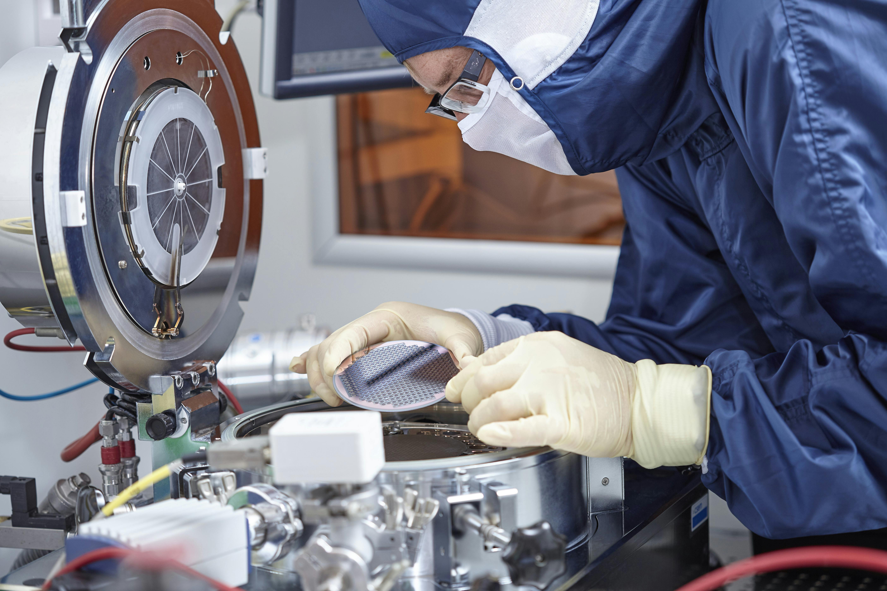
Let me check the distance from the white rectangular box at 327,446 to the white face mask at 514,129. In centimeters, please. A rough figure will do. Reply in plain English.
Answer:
Roughly 42 centimeters in a straight line.
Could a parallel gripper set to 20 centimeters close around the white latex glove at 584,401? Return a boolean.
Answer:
True
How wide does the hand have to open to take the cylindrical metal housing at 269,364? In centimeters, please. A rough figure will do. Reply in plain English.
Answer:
That'd be about 9 centimeters.
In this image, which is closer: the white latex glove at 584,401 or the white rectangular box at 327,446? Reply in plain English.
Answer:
It's the white rectangular box.
